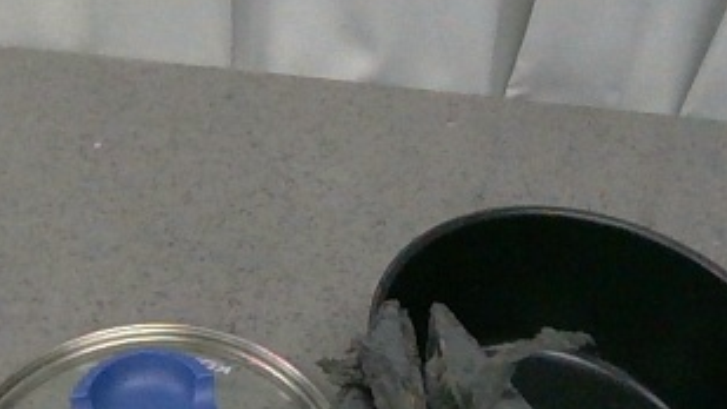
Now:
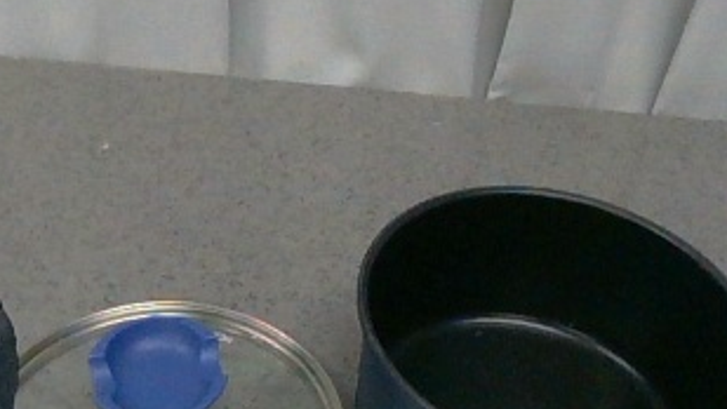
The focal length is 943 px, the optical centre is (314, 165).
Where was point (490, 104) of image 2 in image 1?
[508, 103]
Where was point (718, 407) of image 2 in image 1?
out of view
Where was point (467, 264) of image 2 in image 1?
[486, 289]
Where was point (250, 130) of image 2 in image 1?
[253, 129]
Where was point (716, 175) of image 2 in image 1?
out of view
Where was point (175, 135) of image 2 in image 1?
[172, 134]
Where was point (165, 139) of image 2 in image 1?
[162, 139]
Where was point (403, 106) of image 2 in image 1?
[416, 105]
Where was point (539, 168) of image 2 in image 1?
[561, 174]
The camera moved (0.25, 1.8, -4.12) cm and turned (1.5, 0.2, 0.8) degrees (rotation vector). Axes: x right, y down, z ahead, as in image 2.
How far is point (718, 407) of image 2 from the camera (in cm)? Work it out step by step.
Same point in image 1: out of view, so can't triangulate
Depth: about 39.7 cm
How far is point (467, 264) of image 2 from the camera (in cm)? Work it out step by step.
Same point in image 1: (486, 289)
Lens distortion: small
Corrected for the turn = (486, 289) rotated by (-1.5, -0.2, -0.8) degrees = (485, 312)
Parallax in y = 312 - 264 = 48 px
Pixels from centre = 312 - 165 = 147 px
Depth = (focal length * move down - pixels from centre * move ahead) / parallax = (943 * 1.8 - 147 * (-4.12)) / 48 = (1697.4 - (-605.64)) / 48 = 2303.04 / 48 = 48.0 cm
